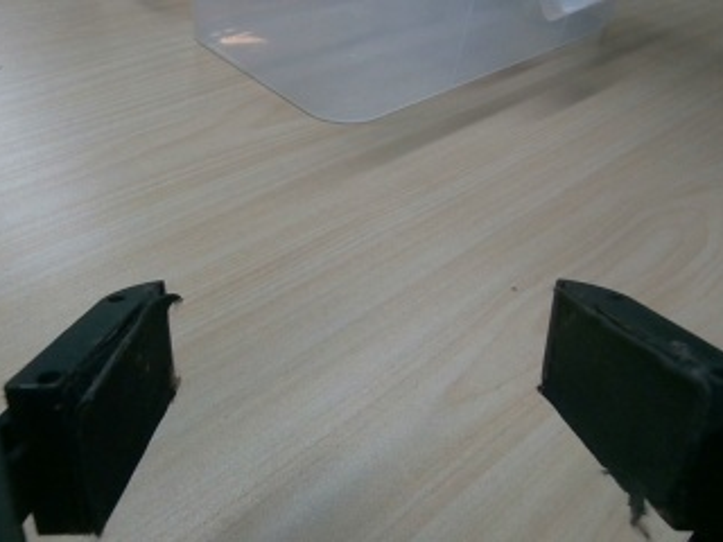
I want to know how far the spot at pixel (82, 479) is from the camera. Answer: 6.2 centimeters.
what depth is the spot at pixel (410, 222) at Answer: 22.1 centimeters.
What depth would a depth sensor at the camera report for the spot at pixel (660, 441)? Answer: 7.3 centimeters.
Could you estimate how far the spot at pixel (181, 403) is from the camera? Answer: 14.9 centimeters.
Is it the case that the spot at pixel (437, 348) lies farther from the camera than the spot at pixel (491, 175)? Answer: Nope.
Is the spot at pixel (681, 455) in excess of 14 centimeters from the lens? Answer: Nope.
